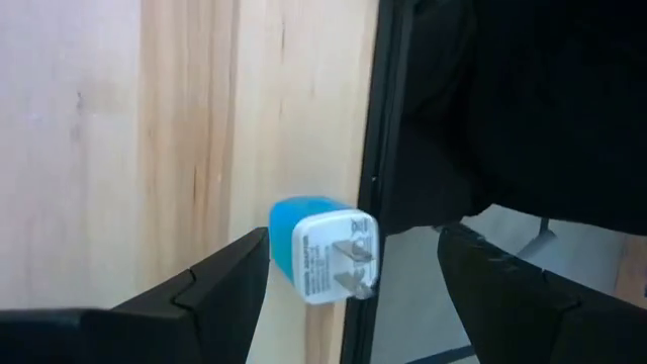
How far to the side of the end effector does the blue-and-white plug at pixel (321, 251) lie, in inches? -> left 0.5
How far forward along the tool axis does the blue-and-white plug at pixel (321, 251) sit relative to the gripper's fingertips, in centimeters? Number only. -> 1.1
